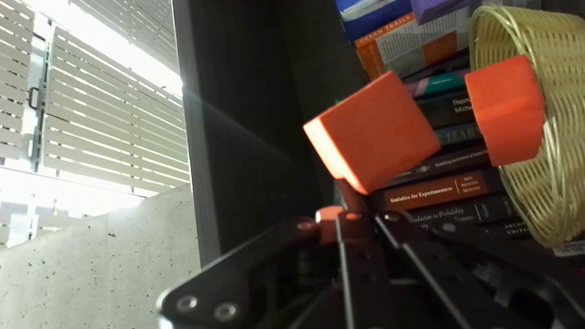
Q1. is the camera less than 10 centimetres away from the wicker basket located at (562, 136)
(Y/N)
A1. N.

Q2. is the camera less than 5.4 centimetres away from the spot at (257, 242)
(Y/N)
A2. N.

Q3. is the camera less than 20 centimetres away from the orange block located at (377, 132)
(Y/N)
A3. Y.

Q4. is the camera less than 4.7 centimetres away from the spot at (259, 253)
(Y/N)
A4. N.

